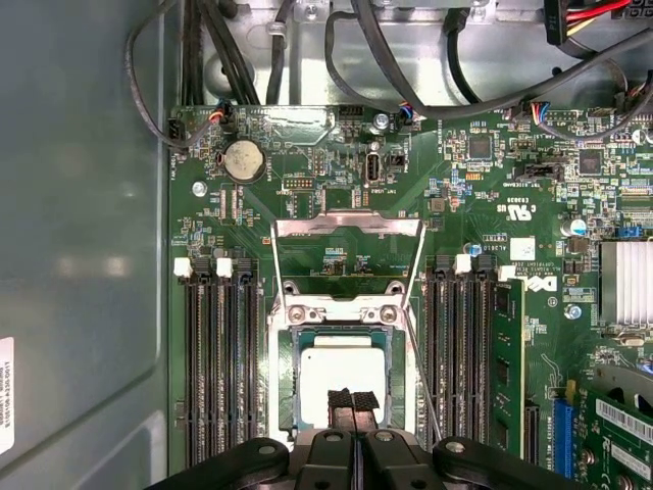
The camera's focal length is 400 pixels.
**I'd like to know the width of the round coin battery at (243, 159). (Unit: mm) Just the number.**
23

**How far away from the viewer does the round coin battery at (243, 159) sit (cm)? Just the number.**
20.5

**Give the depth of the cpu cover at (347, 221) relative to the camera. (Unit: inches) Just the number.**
8.2

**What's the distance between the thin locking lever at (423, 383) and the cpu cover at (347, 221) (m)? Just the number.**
0.092

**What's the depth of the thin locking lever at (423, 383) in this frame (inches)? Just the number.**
8.1

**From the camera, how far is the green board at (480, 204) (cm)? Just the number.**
21.0

